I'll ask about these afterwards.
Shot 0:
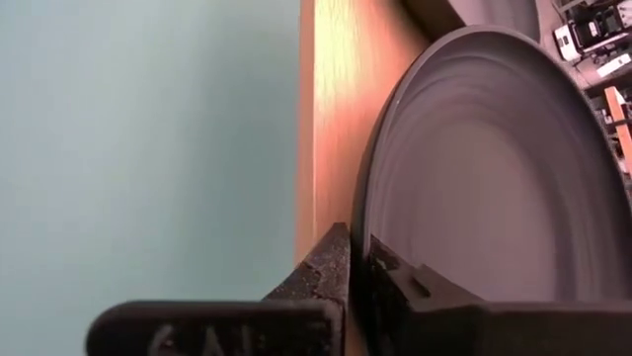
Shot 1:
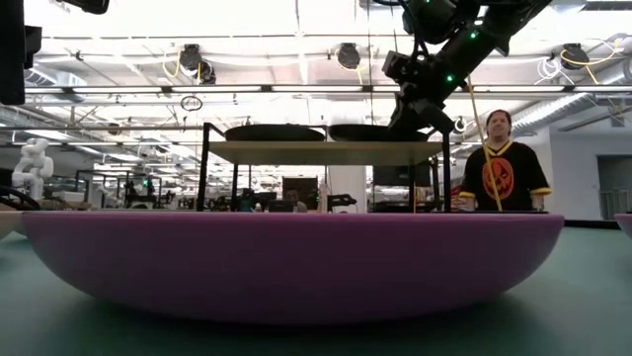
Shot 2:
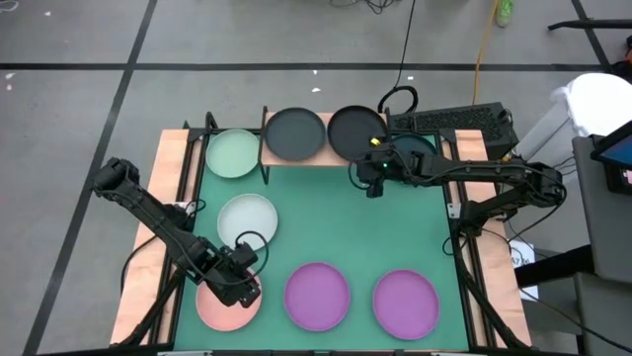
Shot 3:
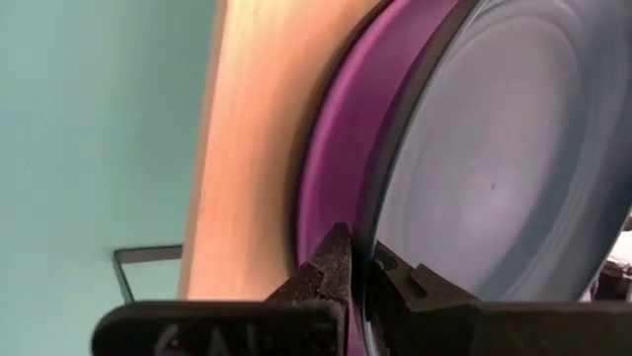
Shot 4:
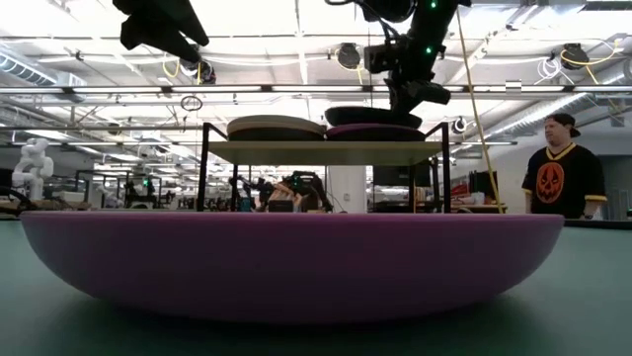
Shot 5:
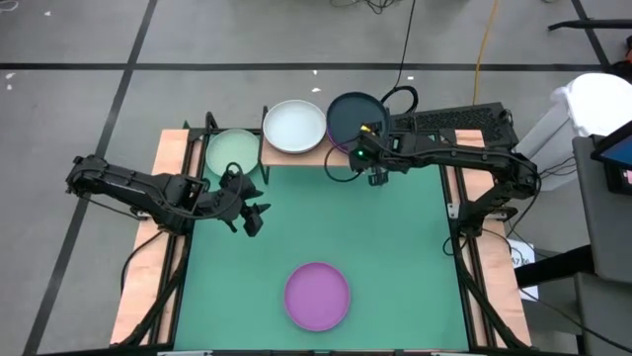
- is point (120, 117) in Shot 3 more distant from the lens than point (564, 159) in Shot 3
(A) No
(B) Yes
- B
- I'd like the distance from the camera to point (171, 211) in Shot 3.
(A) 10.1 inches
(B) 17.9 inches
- A
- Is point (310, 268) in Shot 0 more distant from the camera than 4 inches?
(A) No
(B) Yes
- A
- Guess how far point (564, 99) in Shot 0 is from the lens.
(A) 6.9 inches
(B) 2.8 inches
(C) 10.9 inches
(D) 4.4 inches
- A
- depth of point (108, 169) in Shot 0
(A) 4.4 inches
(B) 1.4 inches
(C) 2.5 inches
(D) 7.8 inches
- D
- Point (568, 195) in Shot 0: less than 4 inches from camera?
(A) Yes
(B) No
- B
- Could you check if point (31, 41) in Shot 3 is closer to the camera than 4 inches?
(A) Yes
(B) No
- B
